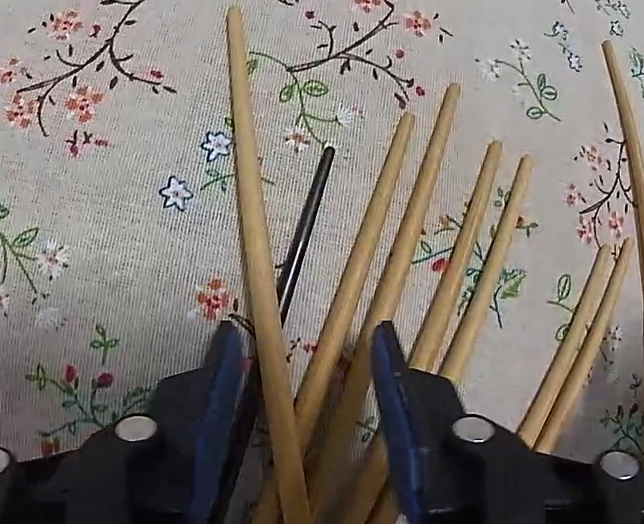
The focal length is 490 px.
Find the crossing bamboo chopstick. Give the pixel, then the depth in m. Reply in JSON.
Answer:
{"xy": [260, 254], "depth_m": 0.136}

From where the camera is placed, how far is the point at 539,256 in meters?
0.166

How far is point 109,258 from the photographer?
0.127m

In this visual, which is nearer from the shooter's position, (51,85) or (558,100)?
(51,85)

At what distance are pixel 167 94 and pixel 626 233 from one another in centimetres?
18.5

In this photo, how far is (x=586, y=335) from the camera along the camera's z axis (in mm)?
169

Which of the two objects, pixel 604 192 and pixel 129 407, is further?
pixel 604 192

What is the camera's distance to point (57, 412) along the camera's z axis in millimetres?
119

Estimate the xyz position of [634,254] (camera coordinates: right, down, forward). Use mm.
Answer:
(133, 0, 180)

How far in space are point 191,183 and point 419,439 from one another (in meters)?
0.093

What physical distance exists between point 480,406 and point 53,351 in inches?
5.23

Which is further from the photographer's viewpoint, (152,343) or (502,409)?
(502,409)

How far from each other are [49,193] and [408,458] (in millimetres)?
115

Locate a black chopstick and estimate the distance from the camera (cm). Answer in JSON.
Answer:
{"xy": [304, 222], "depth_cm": 14.3}

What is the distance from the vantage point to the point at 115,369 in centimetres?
12.5

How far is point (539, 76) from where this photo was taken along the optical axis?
17.3 centimetres

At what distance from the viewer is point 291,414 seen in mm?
130

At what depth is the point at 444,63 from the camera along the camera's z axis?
0.161 metres

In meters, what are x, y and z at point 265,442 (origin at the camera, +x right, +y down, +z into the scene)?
(-0.016, 0.052, 0.135)
